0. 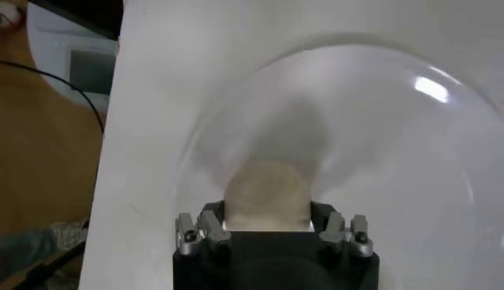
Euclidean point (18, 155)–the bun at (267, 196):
1264 mm
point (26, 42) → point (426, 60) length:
1356 mm
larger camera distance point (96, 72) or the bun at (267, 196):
point (96, 72)
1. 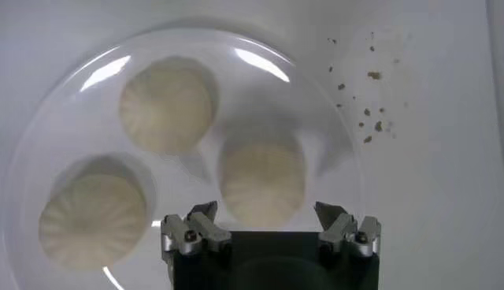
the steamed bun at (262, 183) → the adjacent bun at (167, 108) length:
117 mm
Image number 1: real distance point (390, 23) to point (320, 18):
78 mm
